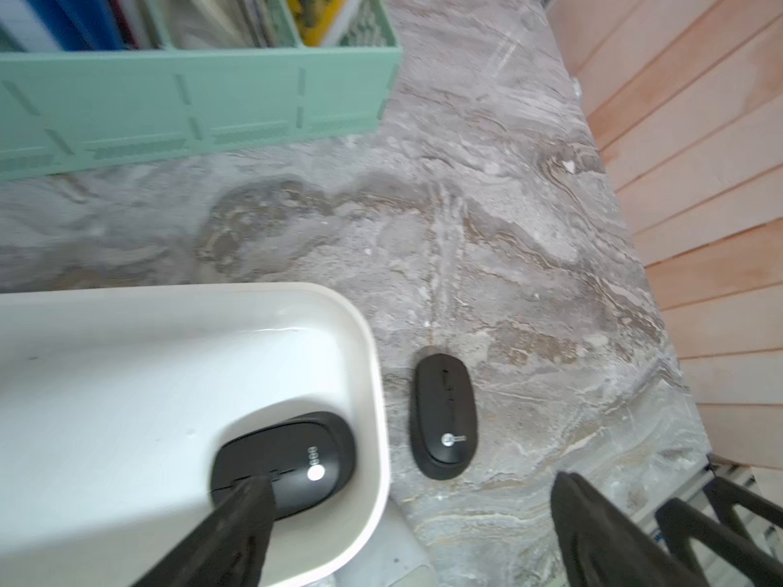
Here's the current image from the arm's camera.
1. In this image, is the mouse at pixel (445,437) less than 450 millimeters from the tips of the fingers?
Yes.
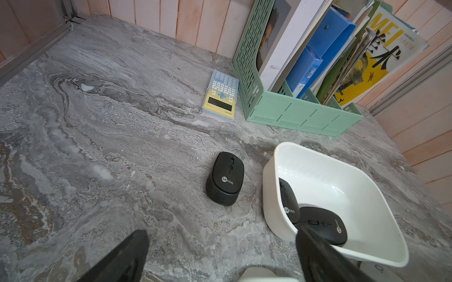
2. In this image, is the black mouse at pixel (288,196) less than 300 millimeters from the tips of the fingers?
Yes.
